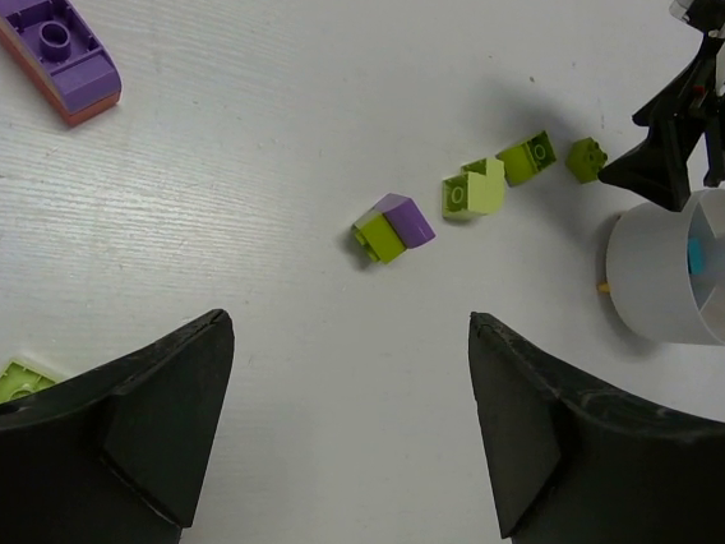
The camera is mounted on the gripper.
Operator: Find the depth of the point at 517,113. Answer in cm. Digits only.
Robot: 47.1
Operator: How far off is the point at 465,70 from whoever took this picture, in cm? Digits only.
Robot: 44.0
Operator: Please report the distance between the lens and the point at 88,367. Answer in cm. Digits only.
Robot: 27.9
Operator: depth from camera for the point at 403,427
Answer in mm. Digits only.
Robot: 380
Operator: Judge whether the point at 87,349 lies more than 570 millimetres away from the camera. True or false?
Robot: false
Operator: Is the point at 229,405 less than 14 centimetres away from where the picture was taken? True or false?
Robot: false
